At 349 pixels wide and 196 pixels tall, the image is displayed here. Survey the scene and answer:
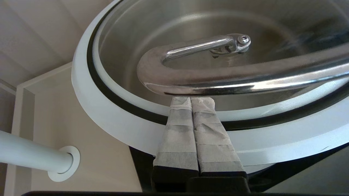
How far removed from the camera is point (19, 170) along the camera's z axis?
0.28 m

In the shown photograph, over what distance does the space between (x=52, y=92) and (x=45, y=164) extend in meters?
0.19

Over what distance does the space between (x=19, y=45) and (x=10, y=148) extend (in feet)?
0.77

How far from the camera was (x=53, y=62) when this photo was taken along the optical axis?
386 millimetres

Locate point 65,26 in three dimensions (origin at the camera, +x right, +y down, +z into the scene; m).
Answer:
(-0.214, -0.143, 0.343)

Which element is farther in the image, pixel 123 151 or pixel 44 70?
pixel 44 70

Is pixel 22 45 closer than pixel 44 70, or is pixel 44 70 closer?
pixel 22 45

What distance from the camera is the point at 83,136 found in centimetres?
31.3

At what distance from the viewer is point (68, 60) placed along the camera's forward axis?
39.9cm

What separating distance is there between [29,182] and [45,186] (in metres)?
0.03

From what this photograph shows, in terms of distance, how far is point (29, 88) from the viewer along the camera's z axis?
1.254 feet

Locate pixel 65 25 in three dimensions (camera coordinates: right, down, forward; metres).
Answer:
(-0.212, -0.145, 0.341)

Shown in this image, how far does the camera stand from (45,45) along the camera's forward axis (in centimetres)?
35.2

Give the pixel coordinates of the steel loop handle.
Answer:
(206,83)

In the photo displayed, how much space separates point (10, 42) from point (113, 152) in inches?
11.12

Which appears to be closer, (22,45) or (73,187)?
(73,187)

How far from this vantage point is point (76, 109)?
0.35 meters

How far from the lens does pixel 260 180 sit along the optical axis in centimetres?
22.8
